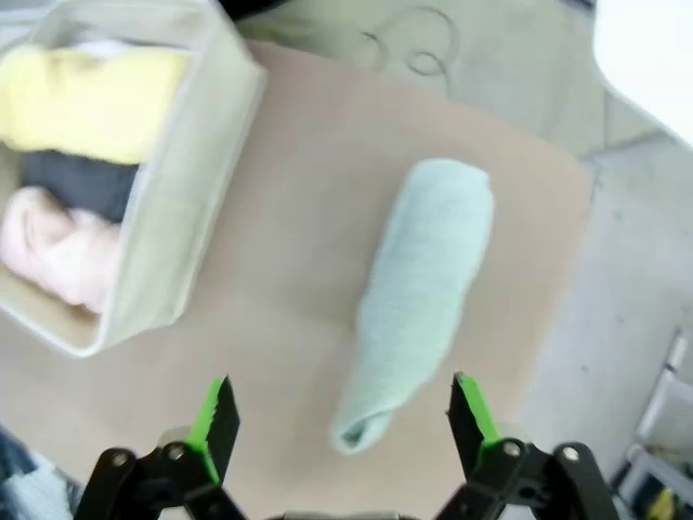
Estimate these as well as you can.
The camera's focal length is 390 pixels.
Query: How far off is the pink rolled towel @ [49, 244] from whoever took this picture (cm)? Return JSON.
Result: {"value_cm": 28.4}
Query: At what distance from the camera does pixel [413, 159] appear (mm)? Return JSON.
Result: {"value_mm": 366}
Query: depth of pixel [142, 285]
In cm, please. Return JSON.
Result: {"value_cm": 27.4}
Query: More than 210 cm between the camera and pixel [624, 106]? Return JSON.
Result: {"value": false}
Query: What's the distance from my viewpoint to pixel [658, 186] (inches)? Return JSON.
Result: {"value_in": 50.1}
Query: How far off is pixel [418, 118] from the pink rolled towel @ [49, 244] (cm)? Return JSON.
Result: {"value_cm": 37.1}
